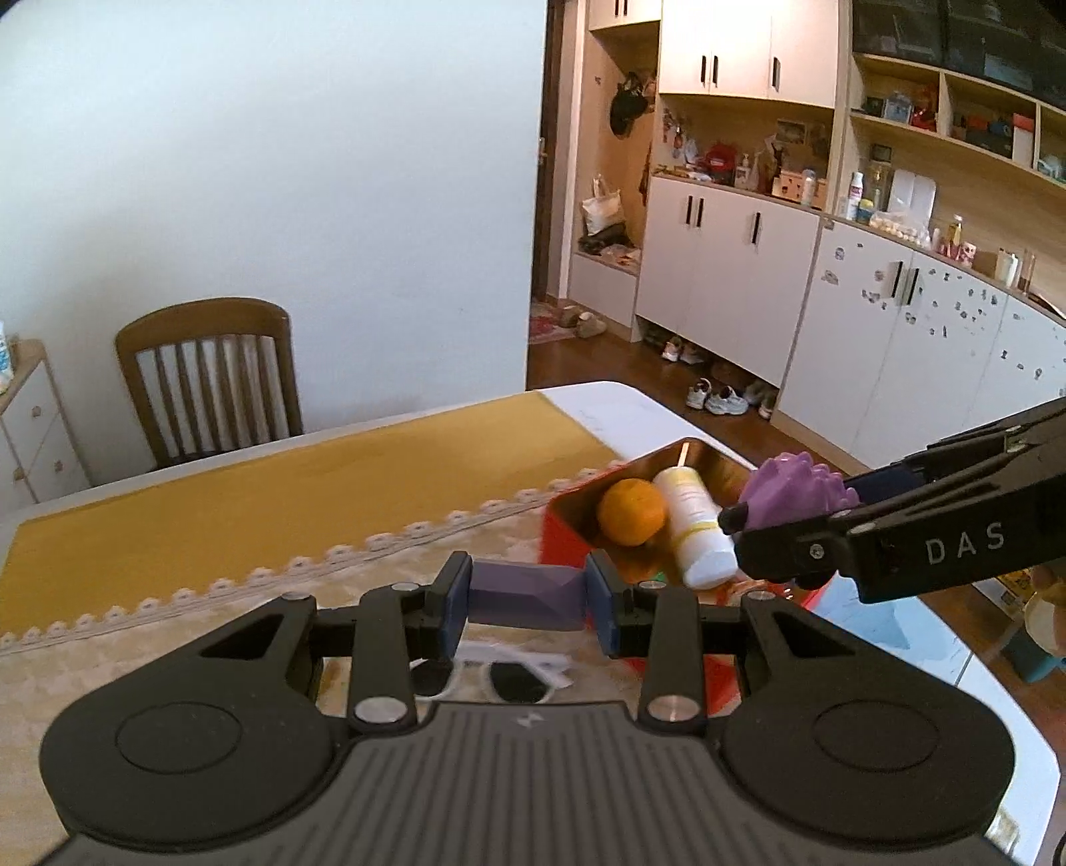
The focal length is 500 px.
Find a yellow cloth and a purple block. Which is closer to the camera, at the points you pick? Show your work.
Yellow cloth: pixel (227, 521), depth ≈ 39.0 cm
Purple block: pixel (508, 593), depth ≈ 13.5 cm
Compare the depths: 13.5 < 39.0
Answer: purple block
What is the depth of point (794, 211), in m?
1.661
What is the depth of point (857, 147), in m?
1.423
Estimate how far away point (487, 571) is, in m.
0.142
